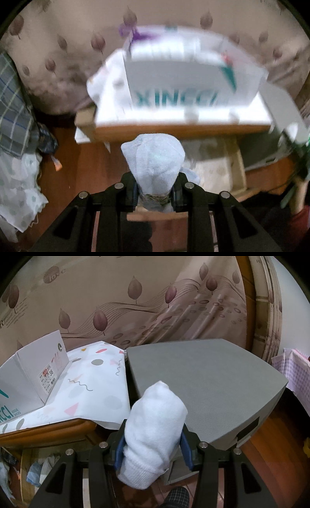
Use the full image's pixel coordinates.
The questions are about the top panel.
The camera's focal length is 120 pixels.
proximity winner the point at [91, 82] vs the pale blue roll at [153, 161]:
the pale blue roll at [153, 161]
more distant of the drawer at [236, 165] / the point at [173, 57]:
the drawer at [236, 165]
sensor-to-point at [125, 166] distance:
64 cm
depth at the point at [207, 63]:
15 cm
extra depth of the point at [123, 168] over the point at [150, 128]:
42 cm
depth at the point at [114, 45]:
40 cm
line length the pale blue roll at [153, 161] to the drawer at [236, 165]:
41 cm
